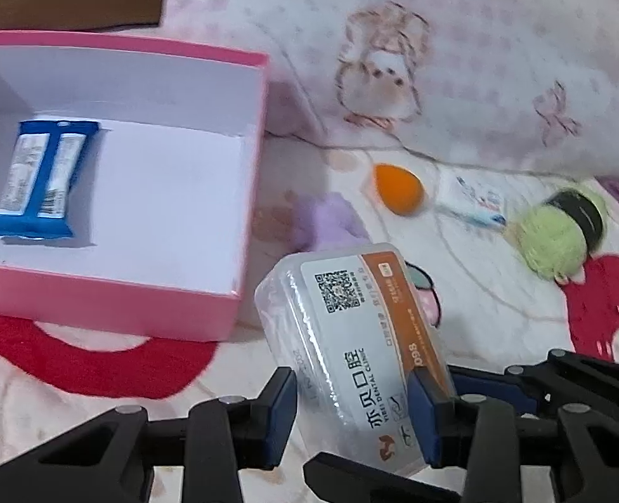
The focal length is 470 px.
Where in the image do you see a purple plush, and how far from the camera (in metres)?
(331, 219), 0.445 metres

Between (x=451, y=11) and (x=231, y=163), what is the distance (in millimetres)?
259

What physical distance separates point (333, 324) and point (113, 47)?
34.4 cm

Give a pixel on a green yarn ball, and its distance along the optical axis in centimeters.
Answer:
(559,232), 46.4 centimeters

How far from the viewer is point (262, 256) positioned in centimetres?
43.6

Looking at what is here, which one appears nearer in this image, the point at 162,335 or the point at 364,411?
the point at 364,411

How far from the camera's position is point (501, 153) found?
0.50m

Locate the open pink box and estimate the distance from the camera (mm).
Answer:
(89, 314), 335 mm

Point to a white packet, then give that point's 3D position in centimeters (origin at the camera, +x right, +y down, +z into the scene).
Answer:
[469,194], at (17.5, -6.4, 50.4)

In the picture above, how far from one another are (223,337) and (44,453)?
11.19 inches

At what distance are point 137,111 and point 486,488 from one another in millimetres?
468

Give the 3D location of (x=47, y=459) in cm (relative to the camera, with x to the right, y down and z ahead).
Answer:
(-5.2, 4.0, 7.7)

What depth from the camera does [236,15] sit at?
39.6cm

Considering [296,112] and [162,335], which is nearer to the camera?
[162,335]

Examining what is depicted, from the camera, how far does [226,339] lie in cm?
38.8

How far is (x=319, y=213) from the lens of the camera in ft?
1.47

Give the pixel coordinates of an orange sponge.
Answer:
[396,188]

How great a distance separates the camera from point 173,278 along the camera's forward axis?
0.41 m

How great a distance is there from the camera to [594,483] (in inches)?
2.48

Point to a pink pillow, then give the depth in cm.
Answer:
(469, 35), 40.7 cm

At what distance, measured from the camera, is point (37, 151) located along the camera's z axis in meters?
0.40

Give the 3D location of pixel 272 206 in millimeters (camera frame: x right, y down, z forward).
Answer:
(-36, -44, 463)

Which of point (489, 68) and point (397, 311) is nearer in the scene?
point (397, 311)
